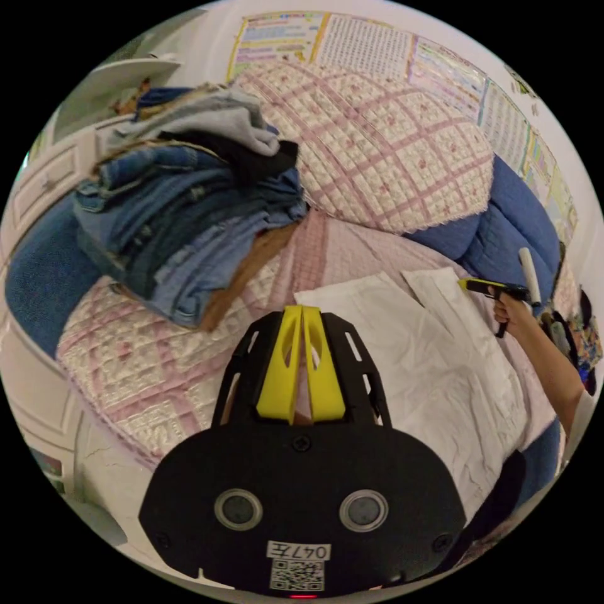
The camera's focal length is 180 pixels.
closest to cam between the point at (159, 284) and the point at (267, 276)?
point at (159, 284)
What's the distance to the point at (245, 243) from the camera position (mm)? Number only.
451
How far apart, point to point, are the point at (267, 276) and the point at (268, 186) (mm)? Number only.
256
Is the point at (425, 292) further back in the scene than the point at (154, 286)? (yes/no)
yes
